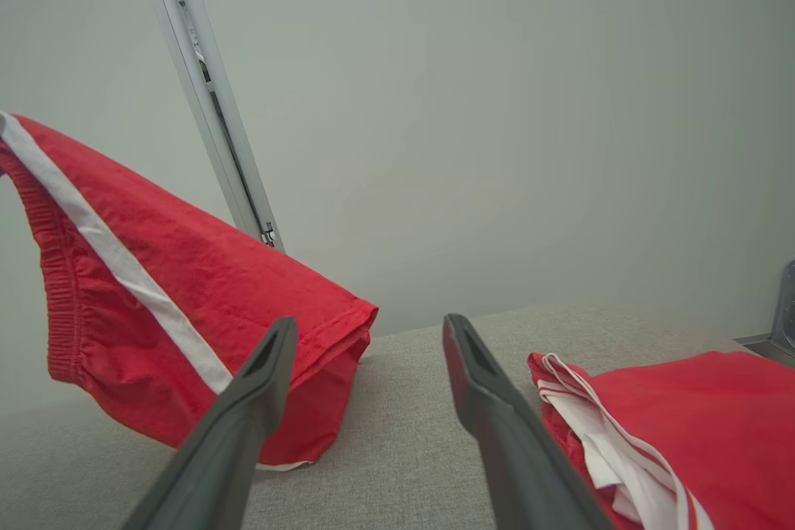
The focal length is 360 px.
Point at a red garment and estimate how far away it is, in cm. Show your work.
Pixel: (171, 289)
Opposite edges: (86, 390), (188, 205)
Apparent size = √((188 − 86)² + (390 − 205)²) = 211 px
True size ≈ 13.6 cm
Distance from the camera = focal length × true size ÷ apparent size = 360 × 13.6 ÷ 211 = 23.2 cm
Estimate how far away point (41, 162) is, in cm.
21.3
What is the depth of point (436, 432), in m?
0.281
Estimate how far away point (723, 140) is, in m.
0.607
